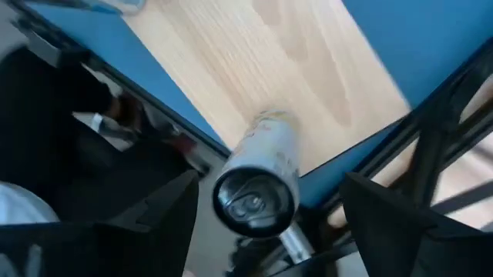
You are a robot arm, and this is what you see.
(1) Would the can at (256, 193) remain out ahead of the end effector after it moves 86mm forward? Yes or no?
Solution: no
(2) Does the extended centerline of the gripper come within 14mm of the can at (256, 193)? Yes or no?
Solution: no
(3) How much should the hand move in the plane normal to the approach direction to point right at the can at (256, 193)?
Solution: 7mm to the left; 29mm down
